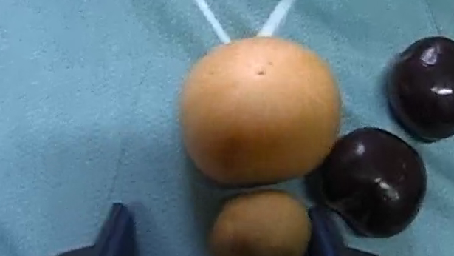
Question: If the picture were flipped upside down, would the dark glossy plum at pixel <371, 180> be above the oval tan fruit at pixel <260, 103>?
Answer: yes

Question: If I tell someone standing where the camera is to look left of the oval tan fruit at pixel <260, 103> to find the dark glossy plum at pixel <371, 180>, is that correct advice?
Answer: no

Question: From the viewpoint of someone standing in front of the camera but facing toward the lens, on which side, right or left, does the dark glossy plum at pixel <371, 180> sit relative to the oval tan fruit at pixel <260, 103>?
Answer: left

